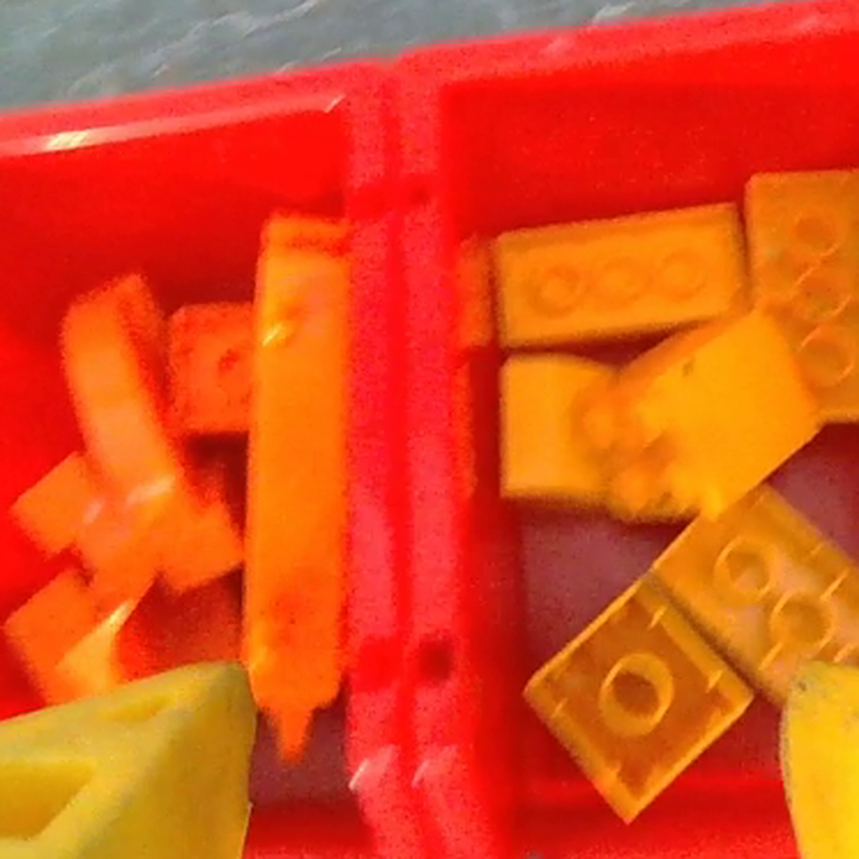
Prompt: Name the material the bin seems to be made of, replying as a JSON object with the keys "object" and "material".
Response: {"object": "bin", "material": "plastic"}

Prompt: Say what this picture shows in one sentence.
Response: It is a close-up of orange and yellow-orange toy building pieces in red compartments, with yellow gripper fingers at the lower edges.

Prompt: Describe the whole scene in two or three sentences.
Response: Two red compartments sit side by side on a grey surface. The left one holds orange pieces, including a long upright one, and the right one holds several yellow-orange toy bricks, some with their hollow undersides showing. Two yellow gripper fingers reach in from the bottom corners.

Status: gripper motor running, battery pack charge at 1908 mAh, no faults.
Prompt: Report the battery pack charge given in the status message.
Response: 1908 mAh

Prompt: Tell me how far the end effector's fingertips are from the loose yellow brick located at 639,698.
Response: 0.094 m

